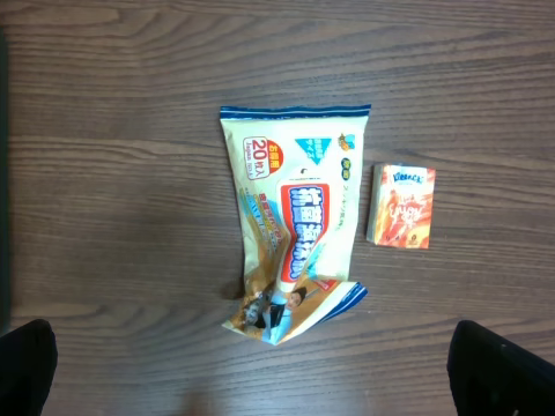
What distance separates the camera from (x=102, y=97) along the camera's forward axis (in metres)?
0.342

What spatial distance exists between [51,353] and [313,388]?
1.104 ft

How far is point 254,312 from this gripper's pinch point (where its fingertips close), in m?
0.241

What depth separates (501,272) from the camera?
39.4cm

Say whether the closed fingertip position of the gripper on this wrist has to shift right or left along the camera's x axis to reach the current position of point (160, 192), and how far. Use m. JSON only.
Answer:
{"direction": "left", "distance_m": 0.104}

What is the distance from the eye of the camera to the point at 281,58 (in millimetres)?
360

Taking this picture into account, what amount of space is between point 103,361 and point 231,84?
0.974 ft

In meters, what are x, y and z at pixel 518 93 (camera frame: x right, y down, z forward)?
(0.235, -0.113, 0.387)

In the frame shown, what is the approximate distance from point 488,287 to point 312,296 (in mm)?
189

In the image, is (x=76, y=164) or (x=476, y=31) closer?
(x=76, y=164)

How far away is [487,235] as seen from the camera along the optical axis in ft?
1.280

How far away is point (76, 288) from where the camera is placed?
0.348 m

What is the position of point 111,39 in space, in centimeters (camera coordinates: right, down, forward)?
(-15.7, -15.9, 34.1)

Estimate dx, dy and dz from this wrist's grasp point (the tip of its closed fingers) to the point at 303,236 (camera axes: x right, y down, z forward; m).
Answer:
(0.030, -0.010, 0.222)

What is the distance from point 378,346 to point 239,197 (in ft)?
0.670

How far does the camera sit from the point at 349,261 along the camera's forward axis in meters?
0.376

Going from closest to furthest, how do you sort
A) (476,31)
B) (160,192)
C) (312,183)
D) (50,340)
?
(50,340)
(312,183)
(160,192)
(476,31)

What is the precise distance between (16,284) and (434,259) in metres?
0.410

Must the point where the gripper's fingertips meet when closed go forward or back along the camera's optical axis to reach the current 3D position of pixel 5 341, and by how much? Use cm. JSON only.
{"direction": "back", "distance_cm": 2.0}

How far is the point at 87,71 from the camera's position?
0.340 m

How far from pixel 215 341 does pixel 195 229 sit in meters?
0.113

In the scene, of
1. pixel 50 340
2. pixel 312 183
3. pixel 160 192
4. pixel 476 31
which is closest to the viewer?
pixel 50 340

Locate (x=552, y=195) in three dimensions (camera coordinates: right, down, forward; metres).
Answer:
(0.272, -0.012, 0.395)

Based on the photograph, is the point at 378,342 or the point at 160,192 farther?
the point at 378,342

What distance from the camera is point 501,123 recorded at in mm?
386

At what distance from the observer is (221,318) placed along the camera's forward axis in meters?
0.365

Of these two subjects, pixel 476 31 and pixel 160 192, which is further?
pixel 476 31
